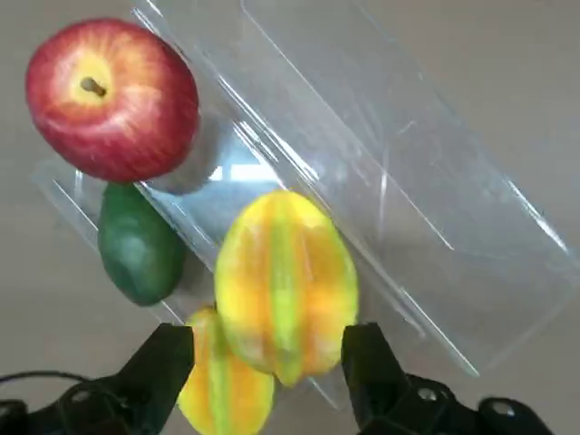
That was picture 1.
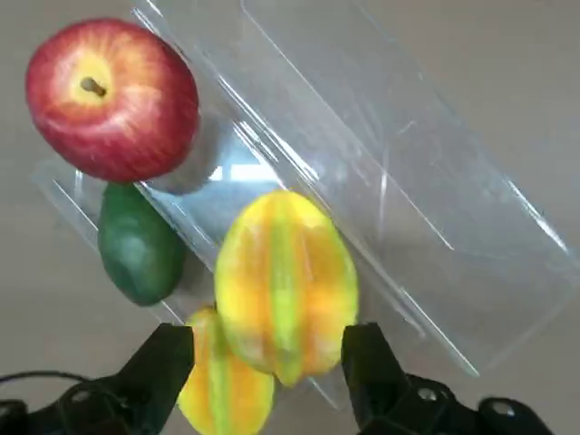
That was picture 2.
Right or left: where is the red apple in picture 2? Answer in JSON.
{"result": "left"}
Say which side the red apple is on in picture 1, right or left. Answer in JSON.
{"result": "left"}
